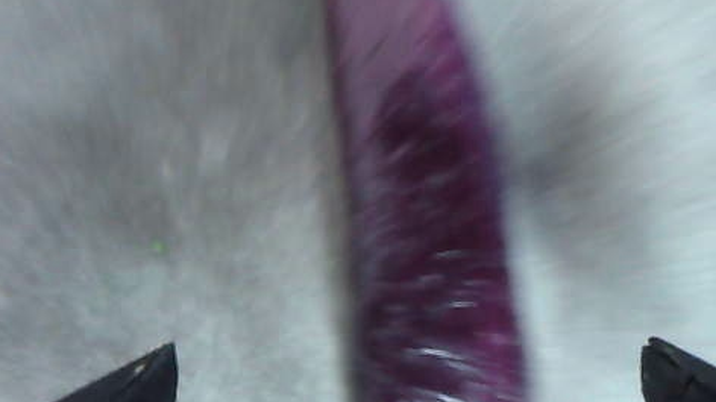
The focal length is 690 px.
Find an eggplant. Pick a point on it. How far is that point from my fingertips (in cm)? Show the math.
Where the fingertips would meet: pixel (411, 364), depth ≈ 13.3 cm
Eggplant: pixel (436, 364), depth ≈ 14.2 cm
Forward = object depth - fingertip depth = 14.2 - 13.3 = 0.9 cm
Right of the fingertips ≈ 0.5 cm
Down from the fingertips ≈ 0.2 cm
Distance = √(forward² + right² + down²) = √(0.9² + 0.5² + 0.2²) = 1.0 cm
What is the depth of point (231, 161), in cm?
17.4
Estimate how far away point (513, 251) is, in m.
0.180
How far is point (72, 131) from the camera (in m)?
0.171
